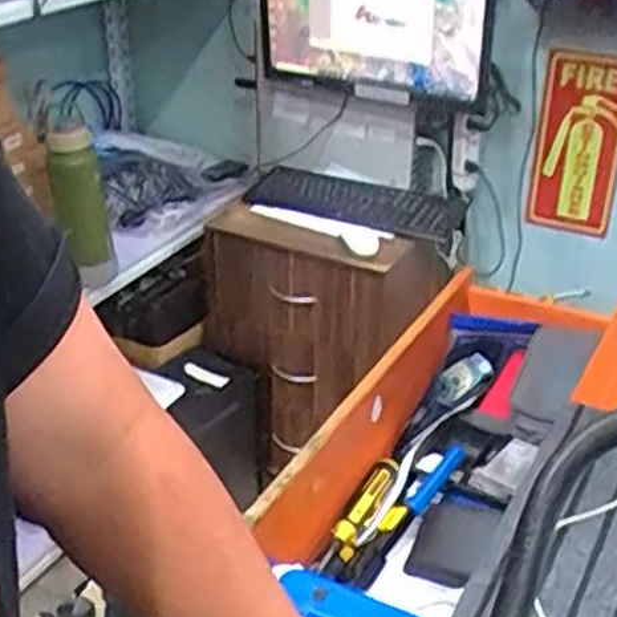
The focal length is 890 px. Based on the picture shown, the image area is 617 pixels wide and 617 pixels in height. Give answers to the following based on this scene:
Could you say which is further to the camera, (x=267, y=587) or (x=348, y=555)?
(x=348, y=555)

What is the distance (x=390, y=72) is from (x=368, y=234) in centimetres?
32.0

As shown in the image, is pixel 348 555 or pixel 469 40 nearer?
pixel 348 555

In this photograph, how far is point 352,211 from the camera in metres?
1.975

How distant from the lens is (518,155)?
1.850 metres

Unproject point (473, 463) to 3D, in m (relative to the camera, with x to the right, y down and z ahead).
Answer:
(0.211, 0.199, 1.141)

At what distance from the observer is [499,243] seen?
194.4 cm

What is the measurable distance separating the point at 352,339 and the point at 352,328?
0.023 meters

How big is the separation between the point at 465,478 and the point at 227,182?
1229 mm

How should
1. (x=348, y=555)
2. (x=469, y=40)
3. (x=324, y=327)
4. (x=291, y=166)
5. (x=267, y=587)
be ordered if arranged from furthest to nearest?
(x=291, y=166)
(x=324, y=327)
(x=469, y=40)
(x=348, y=555)
(x=267, y=587)

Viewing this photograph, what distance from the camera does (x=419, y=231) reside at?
191.1 centimetres

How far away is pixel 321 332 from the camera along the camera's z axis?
5.998 feet

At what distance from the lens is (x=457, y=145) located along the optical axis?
1.882 meters

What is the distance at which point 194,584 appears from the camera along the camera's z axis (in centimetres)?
43.5

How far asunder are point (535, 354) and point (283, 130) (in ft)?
3.081

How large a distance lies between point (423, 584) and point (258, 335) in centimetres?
97.0

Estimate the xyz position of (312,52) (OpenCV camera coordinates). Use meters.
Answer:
(0.008, -0.527, 1.861)

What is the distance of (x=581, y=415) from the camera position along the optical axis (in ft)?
3.429

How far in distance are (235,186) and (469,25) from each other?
73.0cm

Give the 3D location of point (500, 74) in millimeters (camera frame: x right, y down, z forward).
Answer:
(371, -450, 1743)

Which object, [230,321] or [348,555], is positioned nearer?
[348,555]

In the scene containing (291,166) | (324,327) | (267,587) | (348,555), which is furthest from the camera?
(291,166)

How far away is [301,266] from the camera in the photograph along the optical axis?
179.9 centimetres
